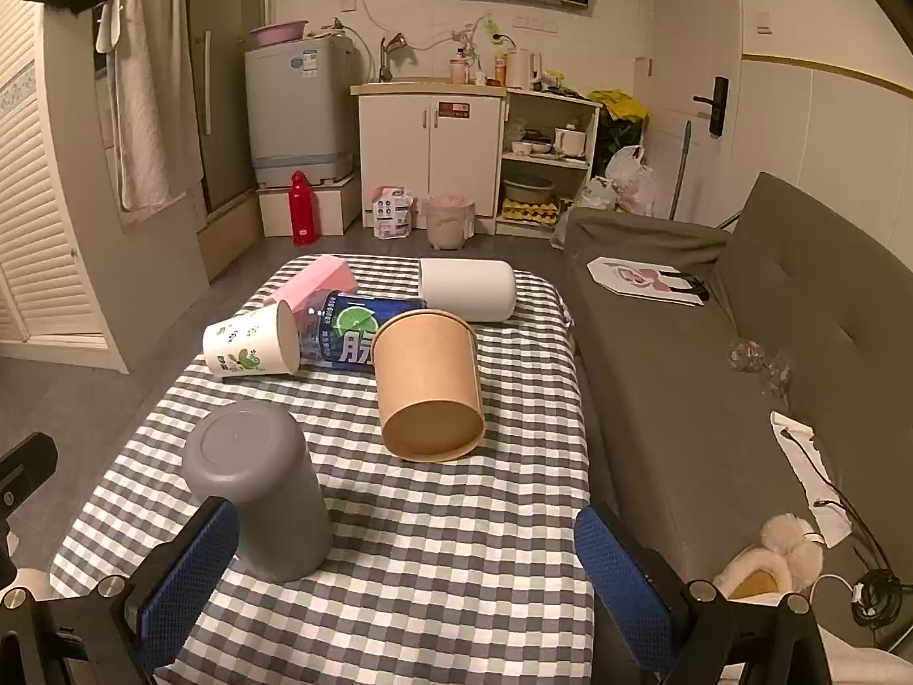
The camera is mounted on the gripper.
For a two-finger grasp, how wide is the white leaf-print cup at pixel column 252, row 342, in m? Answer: about 0.06 meters
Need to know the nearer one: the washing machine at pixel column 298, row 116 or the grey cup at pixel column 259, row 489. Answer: the grey cup
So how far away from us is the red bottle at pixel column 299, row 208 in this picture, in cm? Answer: about 182 centimeters
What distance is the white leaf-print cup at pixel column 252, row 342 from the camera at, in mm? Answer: about 338 millimeters
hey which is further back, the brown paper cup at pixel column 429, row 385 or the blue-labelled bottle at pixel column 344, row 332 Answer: the blue-labelled bottle
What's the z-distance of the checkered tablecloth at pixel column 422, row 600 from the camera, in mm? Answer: about 219 millimeters
